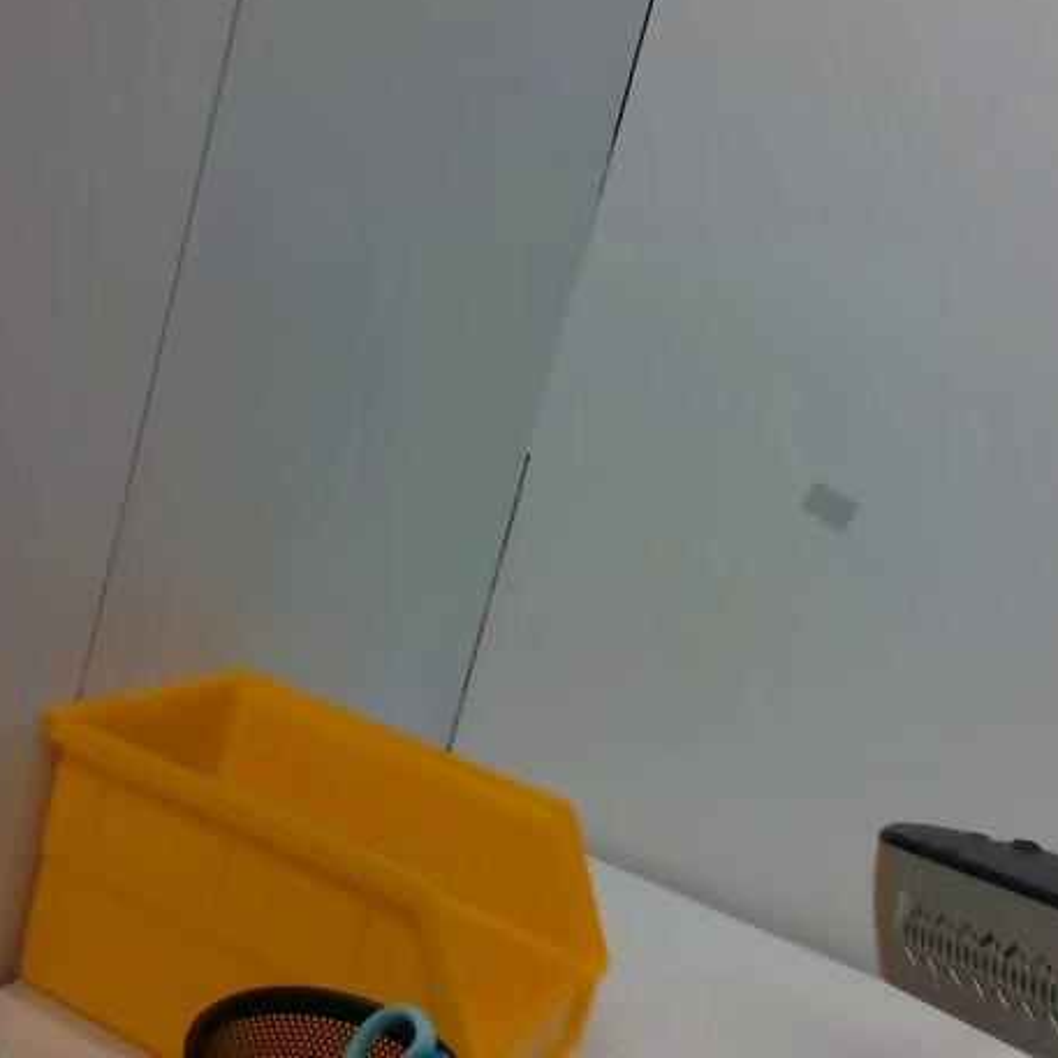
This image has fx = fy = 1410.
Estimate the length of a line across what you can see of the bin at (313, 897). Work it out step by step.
Physical size: about 23.0 cm
Edge pixels: (38, 864), (586, 864)
Size in the image = 586 - 38 = 548 px
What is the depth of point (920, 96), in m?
0.848
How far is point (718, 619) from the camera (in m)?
0.901
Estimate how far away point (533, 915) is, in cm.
62.2
